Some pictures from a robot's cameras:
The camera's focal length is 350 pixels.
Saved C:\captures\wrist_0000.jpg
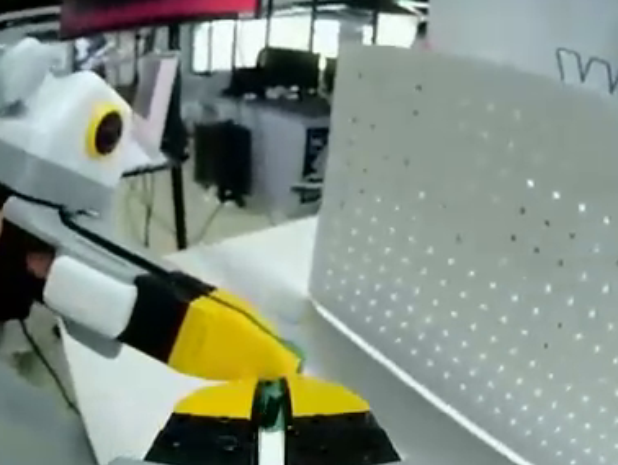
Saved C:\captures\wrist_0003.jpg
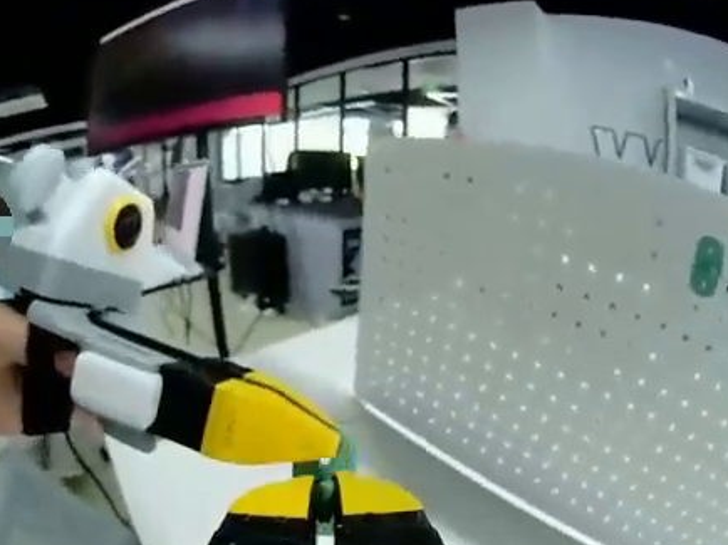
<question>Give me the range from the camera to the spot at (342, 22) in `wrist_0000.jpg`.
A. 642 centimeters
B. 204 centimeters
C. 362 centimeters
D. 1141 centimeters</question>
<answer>C.</answer>
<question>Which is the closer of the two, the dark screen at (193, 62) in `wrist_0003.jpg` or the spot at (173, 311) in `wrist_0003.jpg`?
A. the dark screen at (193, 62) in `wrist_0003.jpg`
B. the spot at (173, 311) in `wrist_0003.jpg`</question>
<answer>A.</answer>
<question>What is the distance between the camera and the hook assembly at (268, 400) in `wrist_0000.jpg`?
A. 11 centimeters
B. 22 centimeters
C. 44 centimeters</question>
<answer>A.</answer>
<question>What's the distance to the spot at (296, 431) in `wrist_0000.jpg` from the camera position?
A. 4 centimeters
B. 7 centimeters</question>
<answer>B.</answer>
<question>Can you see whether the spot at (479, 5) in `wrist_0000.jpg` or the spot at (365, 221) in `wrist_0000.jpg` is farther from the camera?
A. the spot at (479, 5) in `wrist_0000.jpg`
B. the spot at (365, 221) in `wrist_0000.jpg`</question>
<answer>A.</answer>
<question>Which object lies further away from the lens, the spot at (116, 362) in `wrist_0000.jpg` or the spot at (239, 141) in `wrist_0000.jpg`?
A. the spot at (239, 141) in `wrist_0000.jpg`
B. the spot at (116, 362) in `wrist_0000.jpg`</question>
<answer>A.</answer>
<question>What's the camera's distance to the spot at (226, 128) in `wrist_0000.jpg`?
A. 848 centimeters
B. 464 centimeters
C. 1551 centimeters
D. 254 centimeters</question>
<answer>D.</answer>
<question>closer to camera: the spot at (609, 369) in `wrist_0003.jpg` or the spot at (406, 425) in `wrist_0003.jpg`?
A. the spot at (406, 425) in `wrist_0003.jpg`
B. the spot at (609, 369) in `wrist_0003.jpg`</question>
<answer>B.</answer>
